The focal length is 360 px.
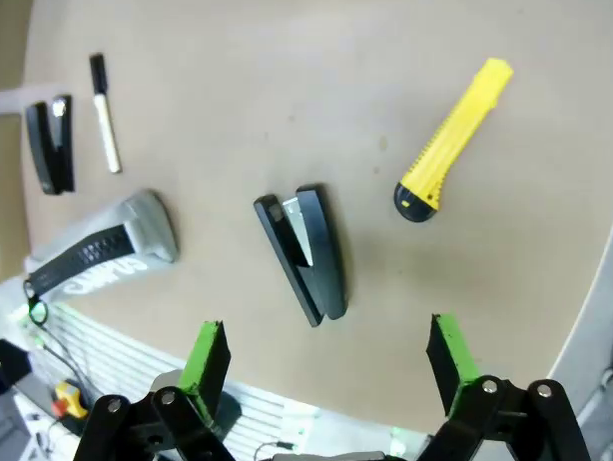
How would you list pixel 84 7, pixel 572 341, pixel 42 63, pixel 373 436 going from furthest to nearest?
pixel 373 436 > pixel 42 63 > pixel 84 7 > pixel 572 341

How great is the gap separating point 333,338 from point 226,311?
0.377ft

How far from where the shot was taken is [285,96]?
289 millimetres

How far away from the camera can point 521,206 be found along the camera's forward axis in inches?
10.22

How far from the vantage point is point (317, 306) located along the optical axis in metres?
0.308

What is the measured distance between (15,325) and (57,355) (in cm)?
12.8

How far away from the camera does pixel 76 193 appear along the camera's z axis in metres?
0.387

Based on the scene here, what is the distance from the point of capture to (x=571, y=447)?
59mm

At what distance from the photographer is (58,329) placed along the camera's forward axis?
71.7 cm

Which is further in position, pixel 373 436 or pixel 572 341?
pixel 373 436

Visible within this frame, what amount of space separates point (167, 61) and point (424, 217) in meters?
0.275

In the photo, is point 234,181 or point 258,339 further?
point 258,339

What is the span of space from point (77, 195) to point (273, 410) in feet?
1.514

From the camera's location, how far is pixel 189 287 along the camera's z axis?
372 mm

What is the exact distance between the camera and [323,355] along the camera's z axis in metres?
0.348

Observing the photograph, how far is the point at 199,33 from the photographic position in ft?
0.956

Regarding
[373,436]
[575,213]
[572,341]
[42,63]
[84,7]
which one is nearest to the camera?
[575,213]

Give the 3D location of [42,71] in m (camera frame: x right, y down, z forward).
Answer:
(-0.346, -0.210, 0.355)

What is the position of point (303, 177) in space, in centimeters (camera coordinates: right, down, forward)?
(-0.3, -4.5, 30.4)

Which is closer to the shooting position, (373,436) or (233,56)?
(233,56)

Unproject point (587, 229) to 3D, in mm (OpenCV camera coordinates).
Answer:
(241, -2, 246)

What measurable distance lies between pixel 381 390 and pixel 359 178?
21.3 centimetres

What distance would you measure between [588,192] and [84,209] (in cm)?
53.1
